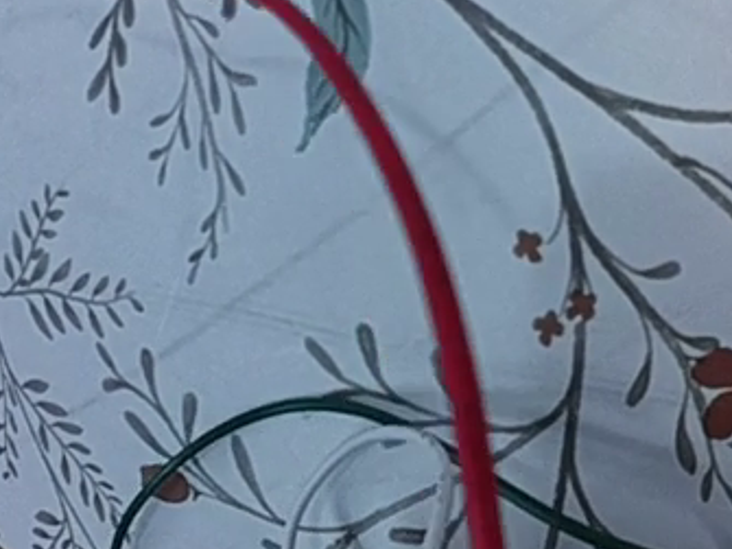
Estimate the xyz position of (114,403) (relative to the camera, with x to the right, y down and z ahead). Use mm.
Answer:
(-44, 22, 125)

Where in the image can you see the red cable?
[444, 289]

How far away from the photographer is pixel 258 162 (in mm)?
107

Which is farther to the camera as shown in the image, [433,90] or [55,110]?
[55,110]

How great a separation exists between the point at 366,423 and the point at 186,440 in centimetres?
3.3

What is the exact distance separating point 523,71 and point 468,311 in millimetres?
32

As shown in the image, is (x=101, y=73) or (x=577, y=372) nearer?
(x=577, y=372)

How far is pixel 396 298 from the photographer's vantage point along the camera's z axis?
0.331ft

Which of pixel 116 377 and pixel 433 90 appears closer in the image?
pixel 433 90

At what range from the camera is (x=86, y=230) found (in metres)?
0.123

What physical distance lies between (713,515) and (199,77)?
0.096 meters

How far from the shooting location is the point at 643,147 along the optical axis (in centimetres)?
8.5

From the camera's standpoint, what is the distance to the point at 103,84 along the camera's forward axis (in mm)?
118

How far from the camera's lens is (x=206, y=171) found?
111 millimetres

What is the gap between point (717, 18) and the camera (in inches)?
3.13

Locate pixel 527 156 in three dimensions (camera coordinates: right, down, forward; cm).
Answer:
(2.0, -1.5, 9.1)

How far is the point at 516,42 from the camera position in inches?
3.54

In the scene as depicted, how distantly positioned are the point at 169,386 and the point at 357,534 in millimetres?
38
